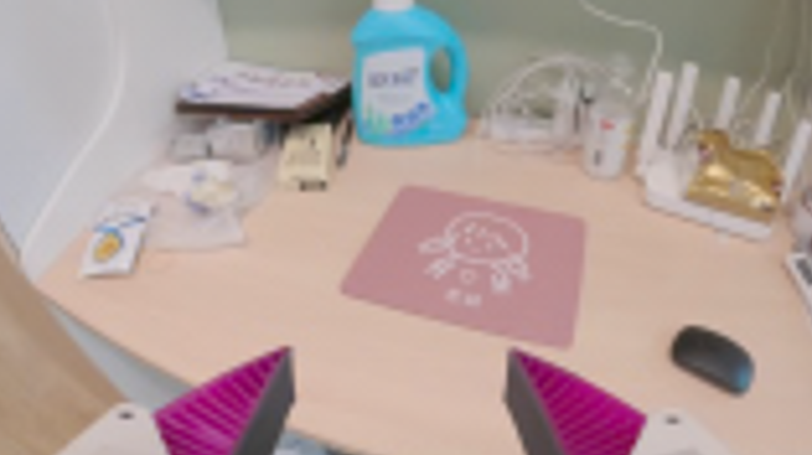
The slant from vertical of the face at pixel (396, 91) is 3 deg.
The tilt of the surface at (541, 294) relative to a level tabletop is 1 deg.
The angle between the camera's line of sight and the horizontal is 42 deg.
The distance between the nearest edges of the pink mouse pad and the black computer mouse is 0.116 m.
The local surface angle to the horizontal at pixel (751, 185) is 58 deg.
